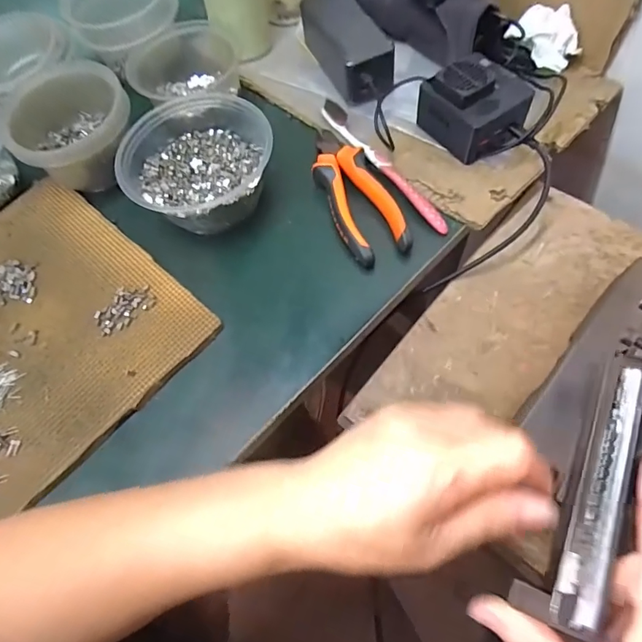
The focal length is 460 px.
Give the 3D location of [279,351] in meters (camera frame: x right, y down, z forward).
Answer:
(-0.033, 0.025, 0.370)

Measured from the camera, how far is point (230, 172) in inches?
16.89

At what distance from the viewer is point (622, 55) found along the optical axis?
446 millimetres

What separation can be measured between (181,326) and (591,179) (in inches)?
20.28

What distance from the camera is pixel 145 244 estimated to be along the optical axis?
16.85 inches

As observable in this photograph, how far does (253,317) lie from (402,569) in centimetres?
23.3

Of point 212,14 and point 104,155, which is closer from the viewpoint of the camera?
point 104,155

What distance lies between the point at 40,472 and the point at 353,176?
351mm

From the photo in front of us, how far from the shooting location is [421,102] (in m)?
0.435

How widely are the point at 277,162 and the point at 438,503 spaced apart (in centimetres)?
36.5

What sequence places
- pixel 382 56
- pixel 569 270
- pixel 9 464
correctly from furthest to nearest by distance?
pixel 382 56 → pixel 569 270 → pixel 9 464

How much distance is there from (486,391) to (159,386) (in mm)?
260

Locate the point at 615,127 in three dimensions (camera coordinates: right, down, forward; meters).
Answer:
(0.321, -0.211, 0.500)

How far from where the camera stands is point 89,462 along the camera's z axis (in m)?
0.347

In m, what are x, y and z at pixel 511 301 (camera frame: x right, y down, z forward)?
(0.164, -0.017, 0.395)

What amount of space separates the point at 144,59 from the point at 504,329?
438 mm

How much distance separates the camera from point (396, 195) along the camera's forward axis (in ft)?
1.346

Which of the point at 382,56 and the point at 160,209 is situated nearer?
the point at 160,209

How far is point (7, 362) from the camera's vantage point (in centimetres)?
38.3

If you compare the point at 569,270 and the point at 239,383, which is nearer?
the point at 239,383

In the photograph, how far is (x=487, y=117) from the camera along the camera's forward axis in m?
0.395

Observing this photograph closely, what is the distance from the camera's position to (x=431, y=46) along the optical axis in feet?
1.577

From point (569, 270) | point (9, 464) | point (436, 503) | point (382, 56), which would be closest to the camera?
point (436, 503)
